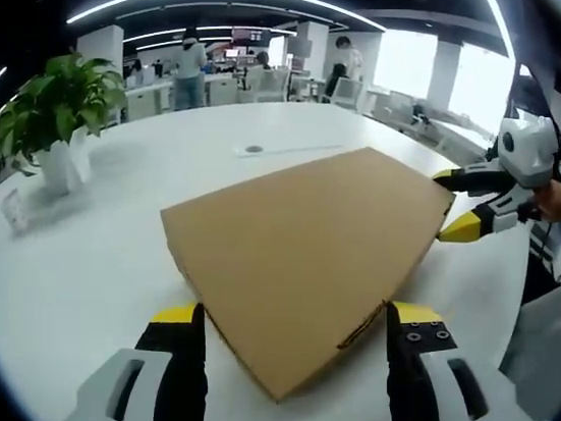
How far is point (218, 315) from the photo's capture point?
0.096 meters

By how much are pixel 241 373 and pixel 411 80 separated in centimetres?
573.6

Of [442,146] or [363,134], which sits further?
[442,146]

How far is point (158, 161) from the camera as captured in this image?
16.67 inches

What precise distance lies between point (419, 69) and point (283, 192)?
18.452 ft

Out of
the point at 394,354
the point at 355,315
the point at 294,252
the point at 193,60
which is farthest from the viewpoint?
the point at 193,60

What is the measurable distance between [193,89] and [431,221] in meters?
2.855

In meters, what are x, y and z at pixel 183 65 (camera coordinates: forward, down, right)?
(1.957, -1.711, -1.178)

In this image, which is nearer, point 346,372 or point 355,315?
point 355,315

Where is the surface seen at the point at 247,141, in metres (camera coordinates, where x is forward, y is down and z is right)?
(0.528, -0.176, -0.084)

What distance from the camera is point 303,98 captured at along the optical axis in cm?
381.4

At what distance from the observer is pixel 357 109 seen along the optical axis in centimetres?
315.1

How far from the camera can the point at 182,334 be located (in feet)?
0.250

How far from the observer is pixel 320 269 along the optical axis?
0.123 meters

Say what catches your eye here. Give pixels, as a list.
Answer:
- white table (70,272)

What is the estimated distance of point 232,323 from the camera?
9.4 centimetres

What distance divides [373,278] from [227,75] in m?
3.591

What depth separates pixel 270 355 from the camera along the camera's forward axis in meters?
0.083
